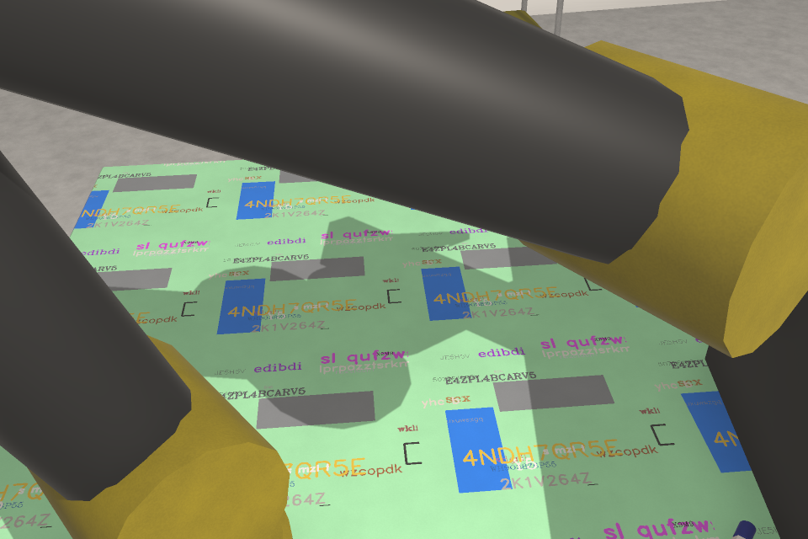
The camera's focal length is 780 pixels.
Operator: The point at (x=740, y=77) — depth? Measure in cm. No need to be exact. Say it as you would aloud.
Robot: Three hundred two centimetres
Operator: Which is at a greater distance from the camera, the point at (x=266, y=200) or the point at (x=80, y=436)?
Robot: The point at (x=266, y=200)
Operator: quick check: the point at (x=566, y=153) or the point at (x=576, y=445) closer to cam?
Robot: The point at (x=566, y=153)
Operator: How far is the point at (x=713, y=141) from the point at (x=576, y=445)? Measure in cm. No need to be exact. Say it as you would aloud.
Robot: Twenty-eight centimetres
